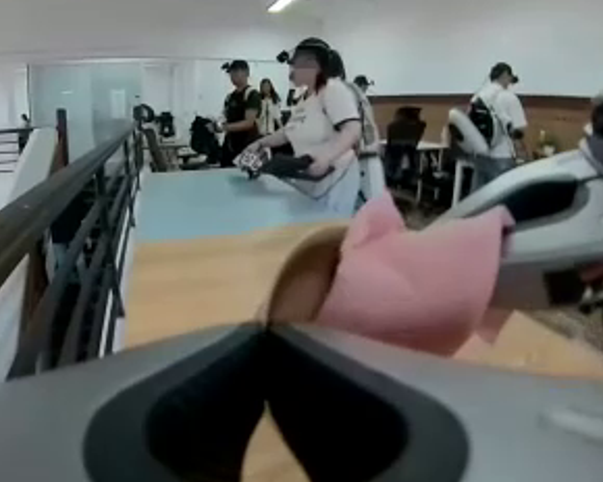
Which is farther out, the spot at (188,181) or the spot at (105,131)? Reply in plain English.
In terms of distance to the camera, between the spot at (188,181) and the spot at (105,131) the larger belongs to the spot at (105,131).
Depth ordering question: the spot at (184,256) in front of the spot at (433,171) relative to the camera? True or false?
True
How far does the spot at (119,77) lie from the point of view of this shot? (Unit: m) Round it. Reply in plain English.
The estimated depth of the spot at (119,77) from the camera is 5.1 m.
